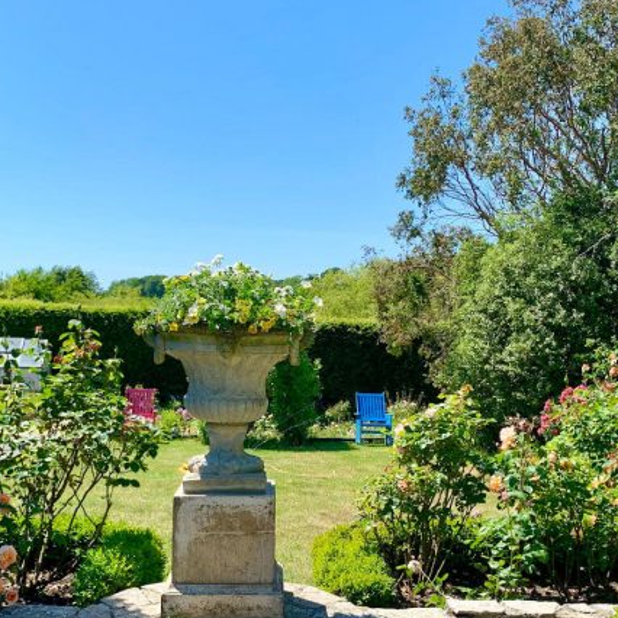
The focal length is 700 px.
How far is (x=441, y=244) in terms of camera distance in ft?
50.4

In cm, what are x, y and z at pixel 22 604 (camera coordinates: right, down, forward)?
(-157, 161, 370)

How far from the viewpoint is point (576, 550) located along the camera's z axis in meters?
4.27

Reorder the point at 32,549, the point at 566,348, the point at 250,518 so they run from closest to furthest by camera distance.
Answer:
the point at 250,518, the point at 32,549, the point at 566,348

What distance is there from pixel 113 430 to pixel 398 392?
506 inches

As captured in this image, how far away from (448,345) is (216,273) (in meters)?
10.8

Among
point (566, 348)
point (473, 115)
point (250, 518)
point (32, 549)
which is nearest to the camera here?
point (250, 518)

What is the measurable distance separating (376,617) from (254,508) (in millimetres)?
884

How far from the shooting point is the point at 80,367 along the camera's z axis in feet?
14.4

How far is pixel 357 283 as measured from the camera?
32.1 metres

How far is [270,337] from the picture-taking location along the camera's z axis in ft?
11.7

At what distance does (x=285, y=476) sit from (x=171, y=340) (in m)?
5.81

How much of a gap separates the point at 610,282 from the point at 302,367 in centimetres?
531

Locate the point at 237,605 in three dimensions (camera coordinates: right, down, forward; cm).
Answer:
(-37, 153, 352)

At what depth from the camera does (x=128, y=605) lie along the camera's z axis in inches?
146

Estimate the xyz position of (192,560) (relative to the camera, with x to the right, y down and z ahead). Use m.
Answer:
(-0.61, 1.31, 3.57)

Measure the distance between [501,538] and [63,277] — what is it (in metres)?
39.8

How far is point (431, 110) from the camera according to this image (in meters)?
14.7

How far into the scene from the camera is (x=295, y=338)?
11.8 feet

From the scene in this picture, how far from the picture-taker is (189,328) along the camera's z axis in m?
3.54

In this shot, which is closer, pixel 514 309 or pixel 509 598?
pixel 509 598

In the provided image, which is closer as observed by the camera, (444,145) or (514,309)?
(514,309)

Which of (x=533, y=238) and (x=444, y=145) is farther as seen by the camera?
(x=444, y=145)
